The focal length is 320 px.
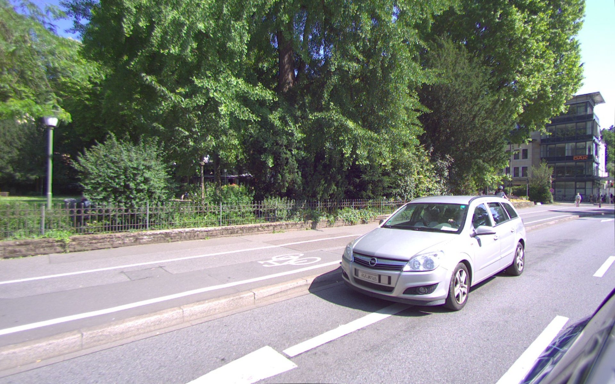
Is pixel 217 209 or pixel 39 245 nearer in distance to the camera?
pixel 39 245

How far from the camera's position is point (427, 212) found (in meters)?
6.19

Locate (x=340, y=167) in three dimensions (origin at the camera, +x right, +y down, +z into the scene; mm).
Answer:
(1498, -835, 13004)

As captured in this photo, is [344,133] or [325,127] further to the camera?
[325,127]

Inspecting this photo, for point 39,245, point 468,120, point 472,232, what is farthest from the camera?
point 468,120

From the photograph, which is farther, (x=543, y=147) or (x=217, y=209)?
(x=543, y=147)

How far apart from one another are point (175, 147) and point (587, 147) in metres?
68.4

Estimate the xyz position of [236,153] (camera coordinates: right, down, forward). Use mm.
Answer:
(-2623, -1307, 12419)

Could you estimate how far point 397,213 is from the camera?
5.89 m

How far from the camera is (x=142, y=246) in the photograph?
24.6 feet

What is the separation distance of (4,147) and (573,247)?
65.8m

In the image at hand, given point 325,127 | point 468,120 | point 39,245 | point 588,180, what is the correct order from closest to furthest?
point 39,245 < point 325,127 < point 468,120 < point 588,180

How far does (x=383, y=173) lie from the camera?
633 inches

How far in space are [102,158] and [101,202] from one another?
1.11 m

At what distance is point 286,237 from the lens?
364 inches

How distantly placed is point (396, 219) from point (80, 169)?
7.44 m

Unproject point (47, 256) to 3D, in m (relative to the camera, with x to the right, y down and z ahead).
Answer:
(-5.17, 1.32, 6.43)

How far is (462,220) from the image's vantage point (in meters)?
5.00

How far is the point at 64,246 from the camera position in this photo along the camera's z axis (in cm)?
679

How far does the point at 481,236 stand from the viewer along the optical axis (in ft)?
15.5

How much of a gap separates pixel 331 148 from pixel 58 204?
8664mm

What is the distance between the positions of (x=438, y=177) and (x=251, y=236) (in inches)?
506

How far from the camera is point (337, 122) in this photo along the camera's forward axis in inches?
449
